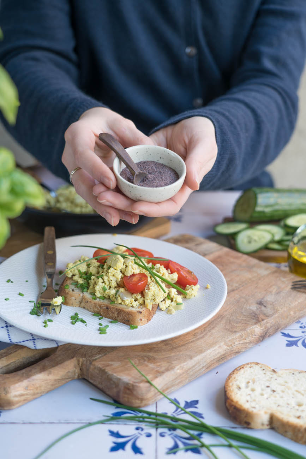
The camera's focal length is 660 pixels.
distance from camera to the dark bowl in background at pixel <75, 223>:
92 centimeters
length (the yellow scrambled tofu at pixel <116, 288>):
14 centimeters
